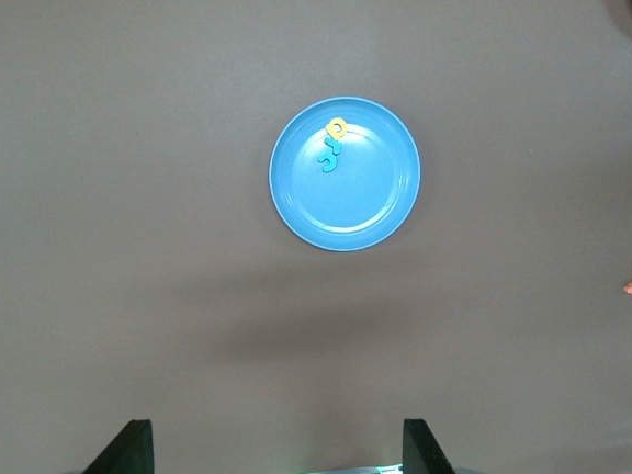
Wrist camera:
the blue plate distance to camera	58 cm
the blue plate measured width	20 cm
